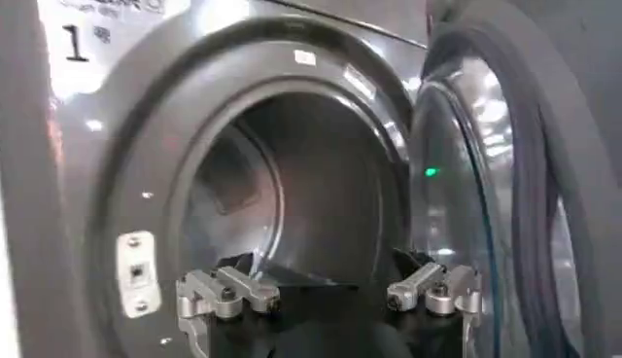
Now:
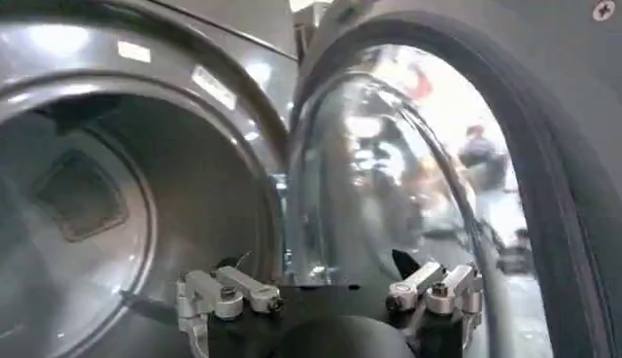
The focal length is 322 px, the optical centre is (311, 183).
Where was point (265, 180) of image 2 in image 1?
[399, 164]
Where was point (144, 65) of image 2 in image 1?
[311, 68]
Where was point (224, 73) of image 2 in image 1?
[368, 67]
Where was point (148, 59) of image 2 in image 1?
[314, 63]
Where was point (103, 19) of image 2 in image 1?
[286, 35]
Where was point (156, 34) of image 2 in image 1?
[320, 41]
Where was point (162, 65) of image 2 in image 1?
[323, 66]
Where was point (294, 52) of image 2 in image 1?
[426, 40]
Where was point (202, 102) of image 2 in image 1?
[350, 95]
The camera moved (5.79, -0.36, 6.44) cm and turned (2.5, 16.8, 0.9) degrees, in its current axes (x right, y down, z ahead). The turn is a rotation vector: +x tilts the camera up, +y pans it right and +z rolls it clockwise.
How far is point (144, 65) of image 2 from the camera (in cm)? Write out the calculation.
In image 1: (311, 68)
Lens distortion: small
Corrected for the turn = (311, 68) rotated by (-2.5, -16.8, -0.9) degrees = (213, 80)
Disparity in x = 213 - 144 = 69 px
Pixels from centre = 213 - 311 = -98 px
Depth = (focal length · move right - pixels from centre · move ahead) / disparity = (322 · 5.79 - (-98) · 6.44) / 69 = (1864.38 - (-631.12)) / 69 = 2495.5 / 69 = 36.2 cm
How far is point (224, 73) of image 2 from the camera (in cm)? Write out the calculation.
In image 1: (368, 67)
Lens distortion: small
Corrected for the turn = (368, 67) rotated by (-2.5, -16.8, -0.9) degrees = (271, 83)
Disparity in x = 271 - 224 = 47 px
Pixels from centre = 271 - 311 = -40 px
Depth = (focal length · move right - pixels from centre · move ahead) / disparity = (322 · 5.79 - (-40) · 6.44) / 47 = (1864.38 - (-257.6)) / 47 = 2121.98 / 47 = 45.1 cm
